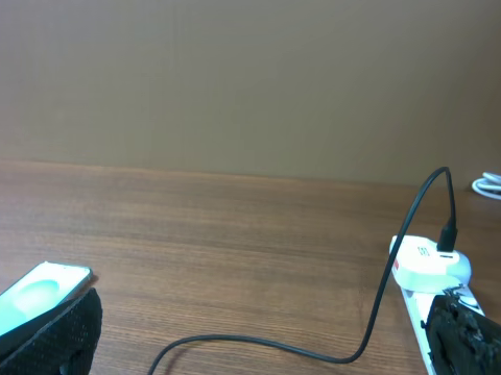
1. From the wrist camera view, is the phone on the gripper's left side? True or false?
true
2. What is the depth gap between the gripper fingertips and the phone, along the approach direction only?
0.212 meters
